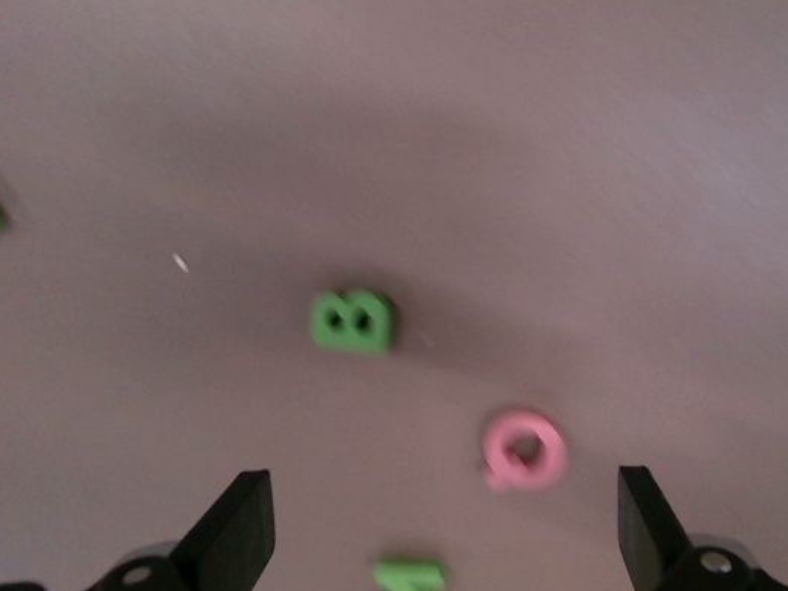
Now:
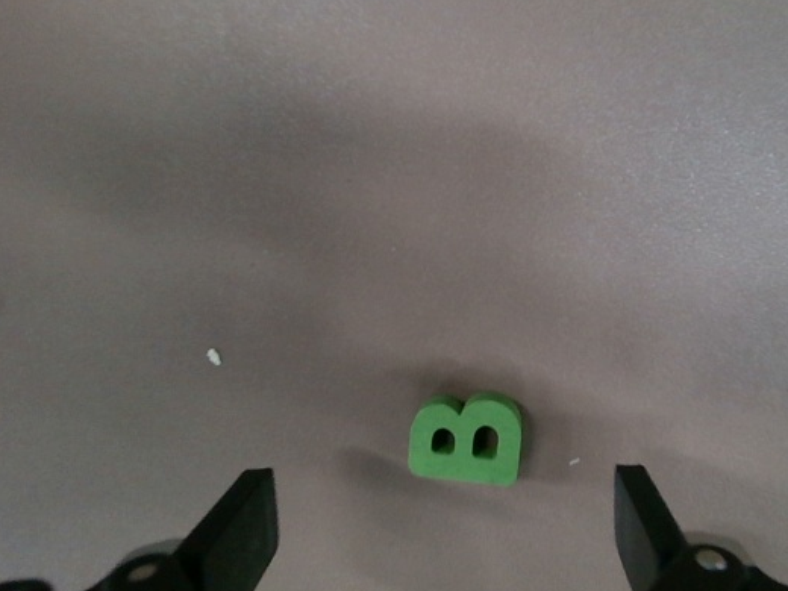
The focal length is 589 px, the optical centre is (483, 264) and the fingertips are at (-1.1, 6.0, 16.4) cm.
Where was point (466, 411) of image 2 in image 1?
[351, 301]
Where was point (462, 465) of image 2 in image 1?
[347, 339]
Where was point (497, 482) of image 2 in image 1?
[372, 351]
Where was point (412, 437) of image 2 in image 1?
[312, 315]
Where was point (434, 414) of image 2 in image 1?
[327, 301]
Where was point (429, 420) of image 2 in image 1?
[324, 305]
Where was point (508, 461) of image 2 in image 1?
[381, 339]
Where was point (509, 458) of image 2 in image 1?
[382, 337]
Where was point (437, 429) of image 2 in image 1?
[329, 312]
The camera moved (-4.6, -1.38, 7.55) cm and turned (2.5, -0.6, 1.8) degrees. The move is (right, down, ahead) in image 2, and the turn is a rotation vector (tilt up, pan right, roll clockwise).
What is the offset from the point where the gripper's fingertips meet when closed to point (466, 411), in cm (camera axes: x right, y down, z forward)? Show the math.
In image 1: (351, 301)
Lens distortion: small
Without the rotation = (351, 301) rotated by (-2.5, 0.6, -1.8) degrees = (359, 331)
Shift in x = 359 - 466 = -107 px
Pixels from centre = 359 - 483 = -124 px
Depth = (focal length · move right - pixels from centre · move ahead) / shift = (589 · (-4.6) - (-124) · 7.55) / (-107) = (-2709.4 - (-936.2)) / (-107) = -1773.2 / (-107) = 16.6 cm
Right of the camera = (x - centre x) · depth / focal length = (466 - 483) · 16.6 / 589 = -0.5 cm
Down from the camera = (y - centre y) · depth / focal length = (411 - 264) · 16.6 / 589 = 4.1 cm
From the fingertips = (right, down, depth) - fingertips = (-0.5, 4.1, 16.6) - (-1.1, 6.0, 16.4) = (0.6, -1.9, 0.2) cm
Between the fingers? no
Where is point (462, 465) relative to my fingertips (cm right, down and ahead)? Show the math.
In image 1: (347, 339)
Lens distortion: small
Without the rotation = (347, 339) rotated by (-2.5, 0.6, -1.8) degrees = (355, 369)
Shift in x = 355 - 462 = -107 px
Pixels from centre = 355 - 483 = -128 px
Depth = (focal length · move right - pixels from centre · move ahead) / shift = (589 · (-4.6) - (-128) · 7.55) / (-107) = (-2709.4 - (-966.4)) / (-107) = -1743 / (-107) = 16.3 cm
Right of the camera = (x - centre x) · depth / focal length = (462 - 483) · 16.3 / 589 = -0.6 cm
Down from the camera = (y - centre y) · depth / focal length = (465 - 264) · 16.3 / 589 = 5.6 cm
From the fingertips = (right, down, depth) - fingertips = (-0.6, 5.6, 16.3) - (-1.1, 6.0, 16.4) = (0.5, -0.4, -0.1) cm
Between the fingers? yes
